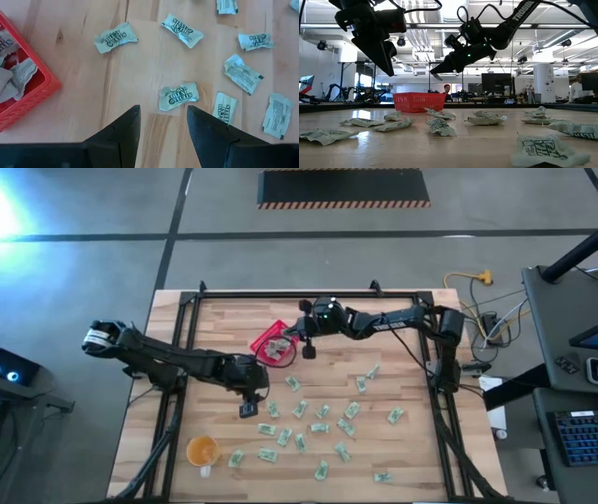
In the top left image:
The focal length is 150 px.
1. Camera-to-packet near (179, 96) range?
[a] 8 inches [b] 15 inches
a
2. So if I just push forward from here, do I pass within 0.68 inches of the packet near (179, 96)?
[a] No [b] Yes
a
